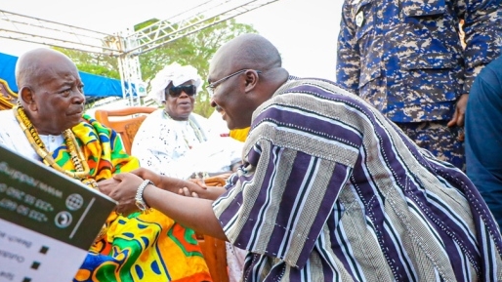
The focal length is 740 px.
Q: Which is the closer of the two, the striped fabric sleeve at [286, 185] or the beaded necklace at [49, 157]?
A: striped fabric sleeve
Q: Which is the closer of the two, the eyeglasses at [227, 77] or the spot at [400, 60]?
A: eyeglasses at [227, 77]
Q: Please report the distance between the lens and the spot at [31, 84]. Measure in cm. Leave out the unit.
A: 279.0
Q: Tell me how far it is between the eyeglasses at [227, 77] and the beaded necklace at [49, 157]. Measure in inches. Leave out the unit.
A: 32.3
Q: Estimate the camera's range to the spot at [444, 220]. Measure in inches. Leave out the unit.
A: 82.6
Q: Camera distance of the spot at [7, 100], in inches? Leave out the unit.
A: 130.9
